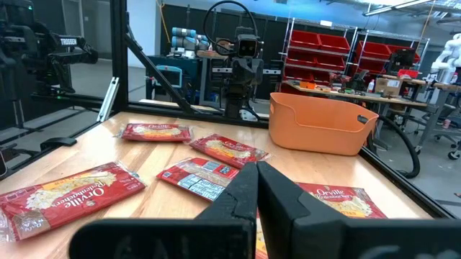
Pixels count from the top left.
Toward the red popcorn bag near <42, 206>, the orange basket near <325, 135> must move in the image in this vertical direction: down.
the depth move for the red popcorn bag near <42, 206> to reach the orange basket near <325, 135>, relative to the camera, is farther
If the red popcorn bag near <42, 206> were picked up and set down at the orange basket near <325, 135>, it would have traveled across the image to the right.
